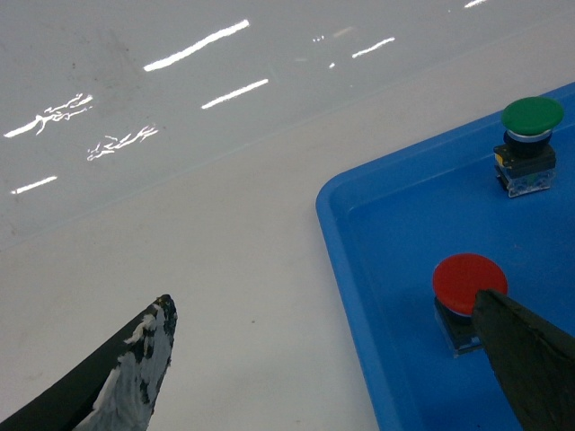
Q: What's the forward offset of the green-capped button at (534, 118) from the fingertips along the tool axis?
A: 179 mm
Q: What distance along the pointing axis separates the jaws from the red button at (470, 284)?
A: 76 mm
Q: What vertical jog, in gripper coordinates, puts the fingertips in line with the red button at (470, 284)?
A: down: 56 mm
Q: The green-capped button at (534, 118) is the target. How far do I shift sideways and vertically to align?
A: right: 160 mm / up: 8 mm
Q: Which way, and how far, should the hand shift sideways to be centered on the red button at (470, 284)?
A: right: 87 mm
